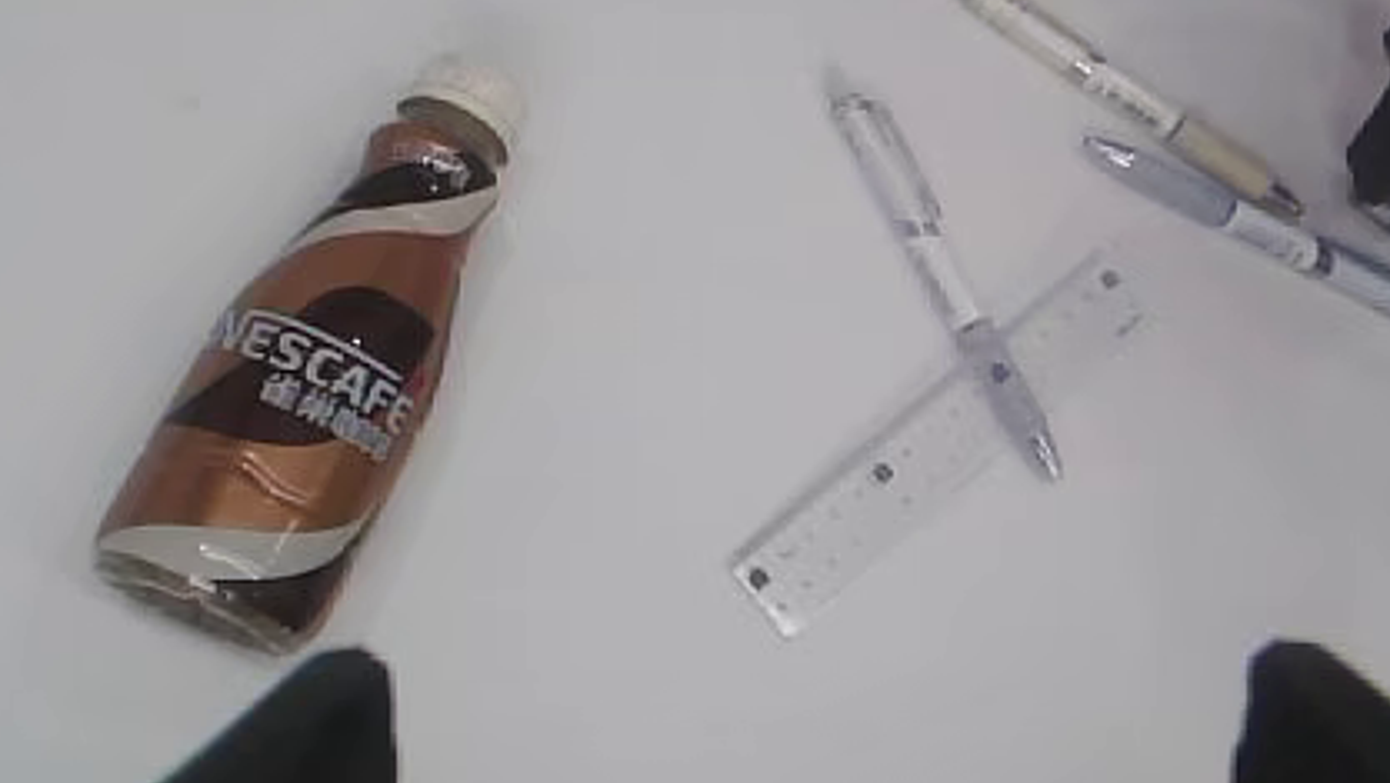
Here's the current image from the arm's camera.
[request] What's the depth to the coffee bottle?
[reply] 397 millimetres
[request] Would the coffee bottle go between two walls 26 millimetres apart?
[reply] no
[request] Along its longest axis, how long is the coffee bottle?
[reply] 162 millimetres
